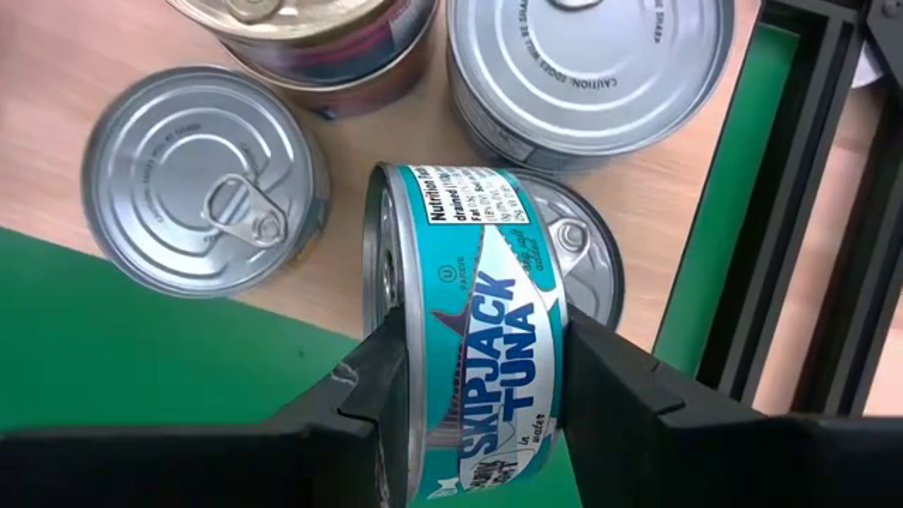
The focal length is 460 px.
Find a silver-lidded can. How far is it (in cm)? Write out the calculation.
Location: (590, 257)
Endpoints: (551, 181), (616, 325)
Size in pixels = sqrt((616 - 551)^2 + (325 - 181)^2) = 158 px
True size ≈ 5.9 cm
Distance from the camera = focal length * true size / size in pixels = 460 * 5.9 / 158 = 17.2 cm
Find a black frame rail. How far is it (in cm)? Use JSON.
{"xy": [769, 213], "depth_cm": 22.8}
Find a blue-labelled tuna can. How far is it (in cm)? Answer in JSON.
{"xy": [480, 353], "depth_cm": 8.8}
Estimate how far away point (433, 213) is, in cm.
9.8
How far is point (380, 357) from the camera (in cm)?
7.7
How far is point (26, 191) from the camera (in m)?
0.200
